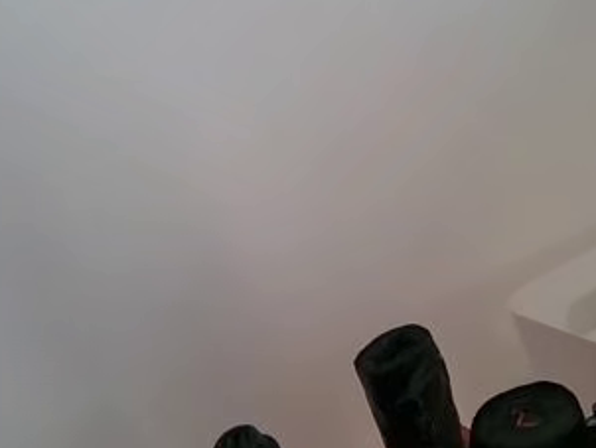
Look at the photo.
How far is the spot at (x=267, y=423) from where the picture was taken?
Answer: ~21.3 inches
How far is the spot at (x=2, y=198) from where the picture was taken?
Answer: ~18.3 inches
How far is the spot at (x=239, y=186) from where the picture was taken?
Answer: ~20.4 inches
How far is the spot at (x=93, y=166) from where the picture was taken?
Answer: ~19.0 inches
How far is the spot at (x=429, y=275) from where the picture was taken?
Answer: ~22.9 inches
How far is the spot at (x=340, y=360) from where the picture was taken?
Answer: ~22.0 inches
